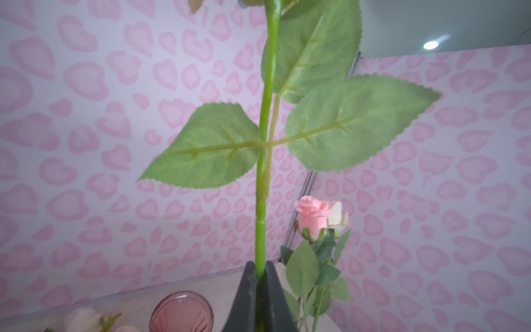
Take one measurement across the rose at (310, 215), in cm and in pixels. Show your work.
Physical span ≈ 5.1 cm
Endpoints: (298, 228), (324, 201)
Span in the image = √((324 − 298)² + (228 − 201)²) = 37 px
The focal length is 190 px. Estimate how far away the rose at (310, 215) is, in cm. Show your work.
Depth = focal length × physical span / span in the image = 190 × 5.1 / 37 = 26.2 cm
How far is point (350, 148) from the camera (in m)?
0.070
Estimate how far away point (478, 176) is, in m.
0.504
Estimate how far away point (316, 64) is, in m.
0.080
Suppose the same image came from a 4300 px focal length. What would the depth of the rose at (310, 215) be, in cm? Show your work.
Depth = focal length × physical span / span in the image = 4300 × 5.1 / 37 = 592.7 cm
